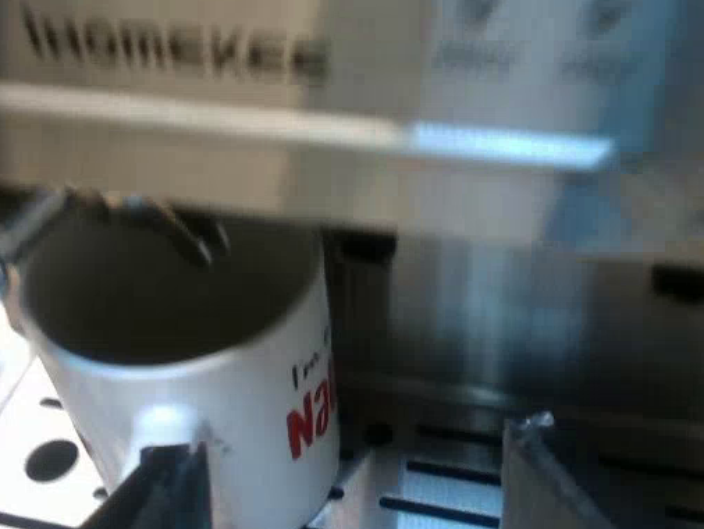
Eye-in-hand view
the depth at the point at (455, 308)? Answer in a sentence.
Judging by eye, the point at (455, 308) is 278 mm from the camera.
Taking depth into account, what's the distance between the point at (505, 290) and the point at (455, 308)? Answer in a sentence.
The actual distance between the point at (505, 290) and the point at (455, 308) is close to 19 mm.
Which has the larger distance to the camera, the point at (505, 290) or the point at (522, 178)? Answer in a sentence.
As for the point at (505, 290) and the point at (522, 178), the farther away is the point at (505, 290).
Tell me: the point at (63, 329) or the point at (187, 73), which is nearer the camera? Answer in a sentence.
When the point at (63, 329) and the point at (187, 73) are compared by distance to the camera, the closer is the point at (187, 73).
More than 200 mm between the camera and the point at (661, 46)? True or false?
false
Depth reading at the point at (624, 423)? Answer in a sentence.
The camera is separated from the point at (624, 423) by 297 mm.
